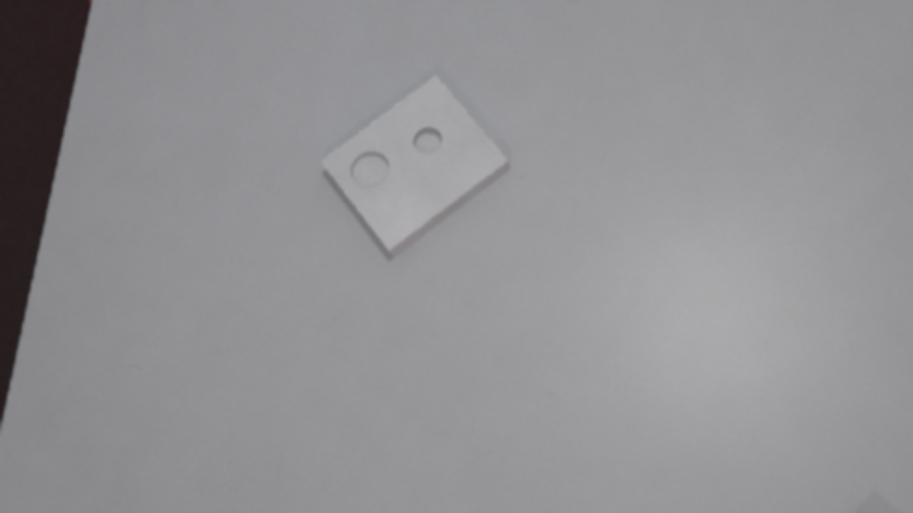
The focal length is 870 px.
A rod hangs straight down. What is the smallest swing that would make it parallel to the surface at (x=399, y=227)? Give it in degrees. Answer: 90
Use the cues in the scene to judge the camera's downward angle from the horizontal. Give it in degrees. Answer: 72
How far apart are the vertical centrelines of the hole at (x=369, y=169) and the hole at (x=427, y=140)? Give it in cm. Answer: 3
